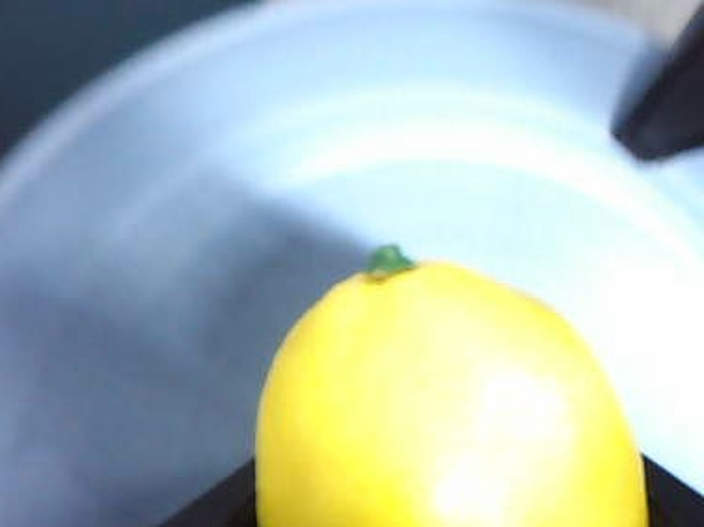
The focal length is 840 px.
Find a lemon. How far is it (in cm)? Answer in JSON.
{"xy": [455, 501], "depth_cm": 9.3}
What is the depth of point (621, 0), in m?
0.32
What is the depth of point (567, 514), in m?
0.10
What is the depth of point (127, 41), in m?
0.28
